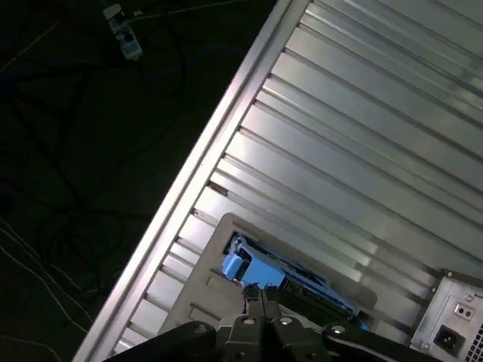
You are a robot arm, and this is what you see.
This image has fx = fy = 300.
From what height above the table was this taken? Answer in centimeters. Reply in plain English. It's 37.4 centimetres up.
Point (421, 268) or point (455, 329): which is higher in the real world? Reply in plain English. Point (455, 329) is higher.
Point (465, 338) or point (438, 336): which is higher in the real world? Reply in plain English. Point (465, 338) is higher.
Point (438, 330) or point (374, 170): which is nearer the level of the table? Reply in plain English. It's point (374, 170).
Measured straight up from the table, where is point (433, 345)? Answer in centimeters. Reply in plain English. Its height is 2.8 centimetres.
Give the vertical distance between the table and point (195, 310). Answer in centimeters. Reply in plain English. Its height is 1.7 centimetres.
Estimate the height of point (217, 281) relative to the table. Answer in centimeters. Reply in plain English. It's 1.8 centimetres up.
